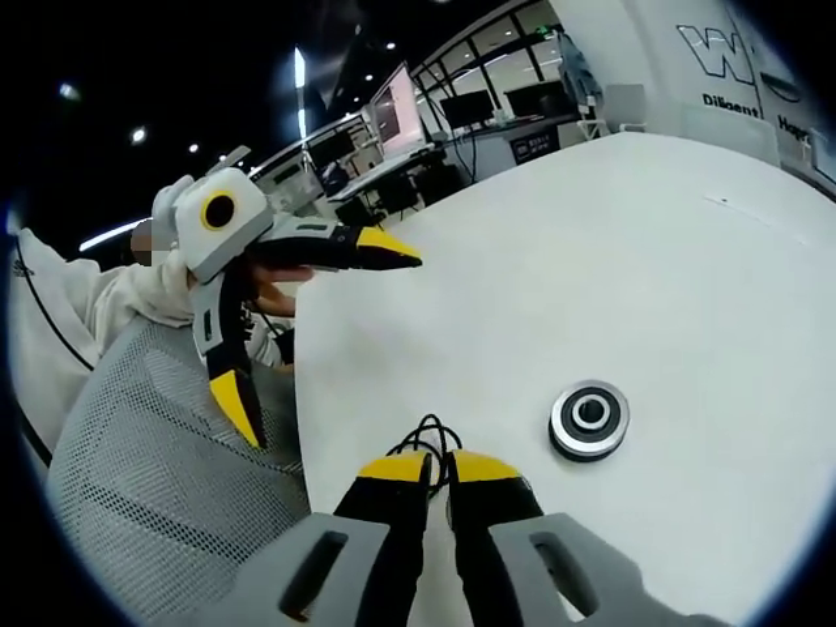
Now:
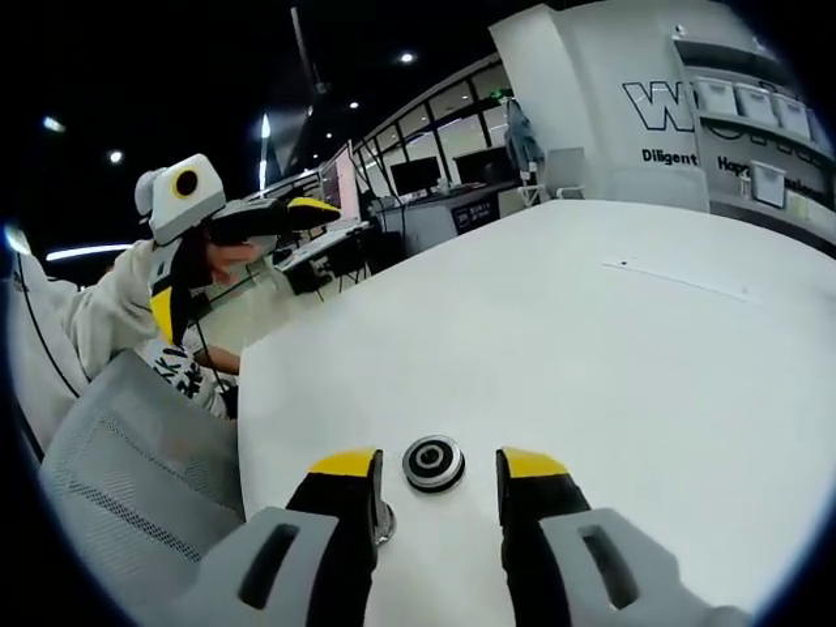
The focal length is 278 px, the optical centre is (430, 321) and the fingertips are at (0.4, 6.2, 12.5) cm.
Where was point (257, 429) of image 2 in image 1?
[317, 389]
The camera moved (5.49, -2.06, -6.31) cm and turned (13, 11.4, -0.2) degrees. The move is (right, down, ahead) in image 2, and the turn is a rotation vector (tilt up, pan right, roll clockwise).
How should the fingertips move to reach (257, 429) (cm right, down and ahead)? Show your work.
In image 1: (317, 389)
Lens distortion: too large to triangulate
Estimated depth ≈ 26.7 cm
Right of the camera ≈ -20.7 cm
Down from the camera ≈ 12.9 cm
From the fingertips = (right, down, depth) - fingertips = (-20.7, 12.9, 26.7) - (0.4, 6.2, 12.5) = (-21.1, 6.7, 14.2) cm
Would closing now pinch that exact spot? no
